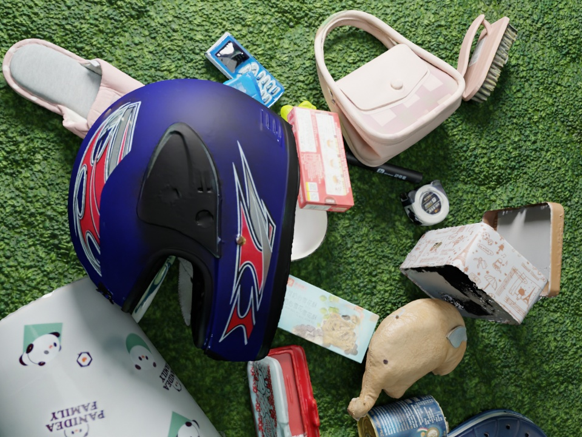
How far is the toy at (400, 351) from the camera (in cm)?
80.0
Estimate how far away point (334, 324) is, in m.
0.782
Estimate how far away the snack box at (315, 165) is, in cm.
79.1
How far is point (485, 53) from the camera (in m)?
0.879
